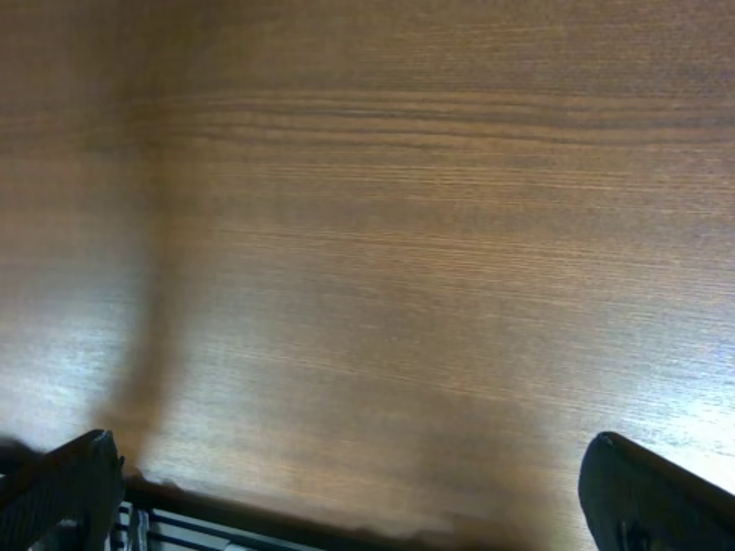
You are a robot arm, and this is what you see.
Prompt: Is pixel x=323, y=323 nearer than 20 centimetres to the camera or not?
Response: No.

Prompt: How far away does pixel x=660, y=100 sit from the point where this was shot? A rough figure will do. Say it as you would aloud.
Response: Thirty centimetres.

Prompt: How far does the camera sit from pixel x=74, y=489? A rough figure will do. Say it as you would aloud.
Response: Eight centimetres.

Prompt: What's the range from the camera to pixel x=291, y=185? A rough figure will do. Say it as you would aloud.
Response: Thirty-seven centimetres.

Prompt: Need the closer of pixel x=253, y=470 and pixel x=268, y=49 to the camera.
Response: Pixel x=268, y=49.

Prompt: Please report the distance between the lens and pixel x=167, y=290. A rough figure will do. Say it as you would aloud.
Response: Forty-two centimetres.

